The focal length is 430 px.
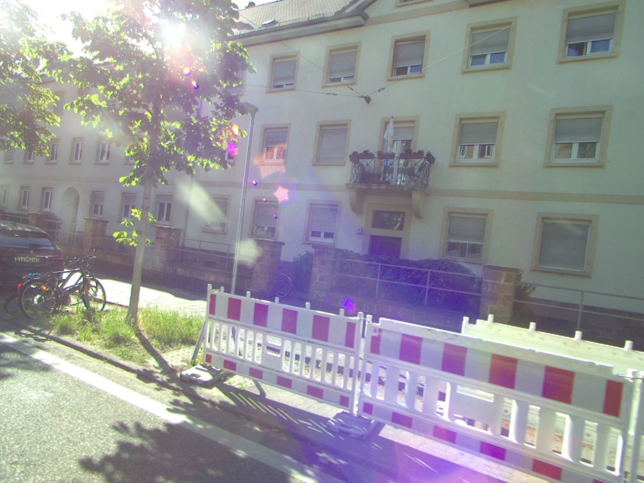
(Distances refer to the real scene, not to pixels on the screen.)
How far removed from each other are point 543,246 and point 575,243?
2.74 ft

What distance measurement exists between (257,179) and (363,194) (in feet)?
16.6

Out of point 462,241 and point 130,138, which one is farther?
point 462,241

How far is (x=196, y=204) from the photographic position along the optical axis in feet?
65.1

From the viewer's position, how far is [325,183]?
16.7 m

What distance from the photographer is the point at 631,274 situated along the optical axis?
12.0 meters

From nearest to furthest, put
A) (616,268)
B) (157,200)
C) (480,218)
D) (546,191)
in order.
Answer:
(616,268)
(546,191)
(480,218)
(157,200)

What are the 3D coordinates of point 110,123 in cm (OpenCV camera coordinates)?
(-353, -189, 697)

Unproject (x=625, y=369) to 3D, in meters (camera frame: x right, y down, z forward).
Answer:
(2.87, 1.16, 4.18)

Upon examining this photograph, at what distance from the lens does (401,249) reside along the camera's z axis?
49.9ft

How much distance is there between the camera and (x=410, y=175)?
1433cm

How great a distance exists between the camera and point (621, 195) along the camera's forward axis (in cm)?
1230

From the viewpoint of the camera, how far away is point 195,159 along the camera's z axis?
281 inches

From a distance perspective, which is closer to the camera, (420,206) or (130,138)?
(130,138)

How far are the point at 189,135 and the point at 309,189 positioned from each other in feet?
34.2

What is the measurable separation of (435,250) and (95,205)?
1933 cm

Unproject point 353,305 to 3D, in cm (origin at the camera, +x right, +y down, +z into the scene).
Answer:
(68, 132, 917)

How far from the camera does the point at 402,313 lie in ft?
28.5

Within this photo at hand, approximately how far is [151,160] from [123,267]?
7.23 metres

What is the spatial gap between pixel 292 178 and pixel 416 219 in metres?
5.40

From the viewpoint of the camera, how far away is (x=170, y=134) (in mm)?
7597

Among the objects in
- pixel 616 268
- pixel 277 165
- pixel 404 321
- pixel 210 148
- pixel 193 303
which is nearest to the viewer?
pixel 210 148

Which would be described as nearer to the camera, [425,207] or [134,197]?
[425,207]
